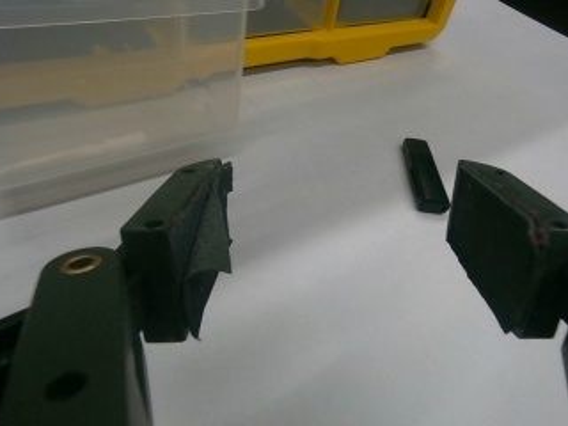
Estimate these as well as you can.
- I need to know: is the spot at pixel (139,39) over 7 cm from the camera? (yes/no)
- yes
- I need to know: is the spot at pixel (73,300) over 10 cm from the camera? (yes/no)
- no
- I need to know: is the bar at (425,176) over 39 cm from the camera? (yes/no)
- no
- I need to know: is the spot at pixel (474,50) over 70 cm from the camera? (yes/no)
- no
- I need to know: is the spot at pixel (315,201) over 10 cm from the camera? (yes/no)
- yes
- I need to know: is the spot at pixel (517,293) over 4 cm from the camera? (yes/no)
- yes
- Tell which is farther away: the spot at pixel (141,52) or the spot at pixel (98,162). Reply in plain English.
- Comparing the spot at pixel (98,162) and the spot at pixel (141,52), the more distant object is the spot at pixel (98,162).
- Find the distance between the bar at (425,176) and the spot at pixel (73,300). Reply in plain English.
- A string stretched from the bar at (425,176) to the spot at pixel (73,300) would measure 19.9 cm.
